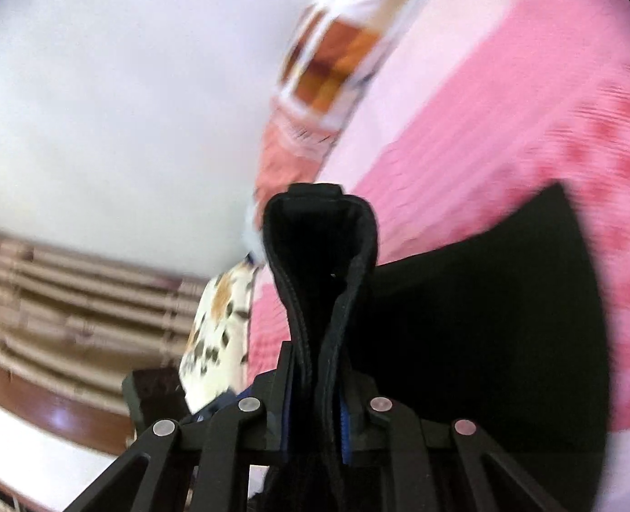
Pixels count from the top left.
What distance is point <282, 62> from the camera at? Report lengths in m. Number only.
0.495
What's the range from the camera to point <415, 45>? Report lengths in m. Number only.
0.270
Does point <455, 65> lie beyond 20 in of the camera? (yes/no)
No
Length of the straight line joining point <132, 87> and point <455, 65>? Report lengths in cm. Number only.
68.8
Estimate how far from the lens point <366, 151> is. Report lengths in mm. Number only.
356
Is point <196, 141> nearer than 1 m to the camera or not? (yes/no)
Yes
